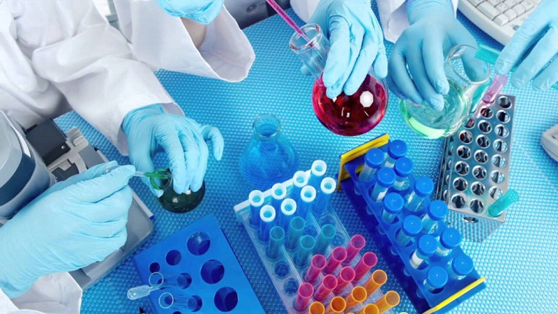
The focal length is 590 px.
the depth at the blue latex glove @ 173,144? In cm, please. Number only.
79.3
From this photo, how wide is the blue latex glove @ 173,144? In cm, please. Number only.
10.9
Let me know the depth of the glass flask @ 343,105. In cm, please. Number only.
81.5
